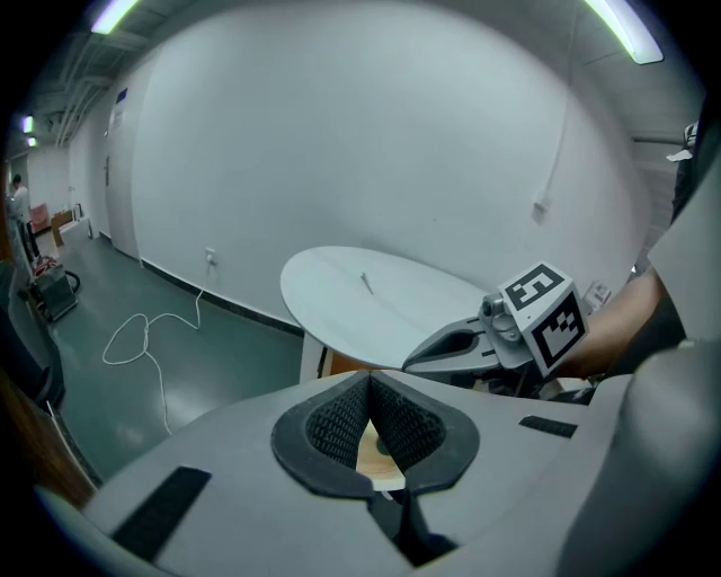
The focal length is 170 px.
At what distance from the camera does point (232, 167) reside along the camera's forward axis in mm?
666

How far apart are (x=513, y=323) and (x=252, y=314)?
4.603 ft

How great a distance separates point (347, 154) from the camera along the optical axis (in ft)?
2.091

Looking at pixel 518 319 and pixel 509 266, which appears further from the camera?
pixel 509 266

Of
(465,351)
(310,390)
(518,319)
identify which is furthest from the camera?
(465,351)

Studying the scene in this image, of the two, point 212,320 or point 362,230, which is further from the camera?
point 212,320

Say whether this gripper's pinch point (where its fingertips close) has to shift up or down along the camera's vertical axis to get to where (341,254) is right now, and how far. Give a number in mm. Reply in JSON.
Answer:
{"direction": "up", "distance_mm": 175}

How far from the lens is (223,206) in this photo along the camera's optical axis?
2.536 ft

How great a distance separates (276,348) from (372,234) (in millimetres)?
960

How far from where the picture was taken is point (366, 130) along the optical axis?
57.8 cm

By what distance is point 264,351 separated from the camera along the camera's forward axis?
3.271ft

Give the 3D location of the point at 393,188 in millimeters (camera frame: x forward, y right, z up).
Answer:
(692, 132, 441)

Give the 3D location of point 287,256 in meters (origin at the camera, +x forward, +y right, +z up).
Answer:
(0.892, -0.424, 0.173)

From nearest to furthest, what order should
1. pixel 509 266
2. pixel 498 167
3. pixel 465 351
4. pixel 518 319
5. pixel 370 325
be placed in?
pixel 518 319 → pixel 465 351 → pixel 370 325 → pixel 498 167 → pixel 509 266

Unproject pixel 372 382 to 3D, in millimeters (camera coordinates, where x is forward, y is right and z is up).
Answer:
(101, 5, -61)

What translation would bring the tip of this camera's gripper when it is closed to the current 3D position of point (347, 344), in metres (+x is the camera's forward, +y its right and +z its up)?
(0.166, -0.036, -0.042)

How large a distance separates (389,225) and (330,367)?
0.653 meters

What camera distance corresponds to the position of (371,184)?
2.269ft

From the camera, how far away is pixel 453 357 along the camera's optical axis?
0.548 feet

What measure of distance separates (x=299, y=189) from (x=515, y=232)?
3.677 ft

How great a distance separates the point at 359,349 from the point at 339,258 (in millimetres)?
367

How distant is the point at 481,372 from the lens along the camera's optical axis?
5.60 inches

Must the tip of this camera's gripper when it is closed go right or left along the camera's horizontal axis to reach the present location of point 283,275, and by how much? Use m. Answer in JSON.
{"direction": "left", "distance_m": 0.201}

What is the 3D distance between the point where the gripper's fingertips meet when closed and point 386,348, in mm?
195

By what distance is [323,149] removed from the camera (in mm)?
630

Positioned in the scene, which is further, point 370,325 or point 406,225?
point 406,225

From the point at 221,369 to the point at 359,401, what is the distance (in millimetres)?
1154
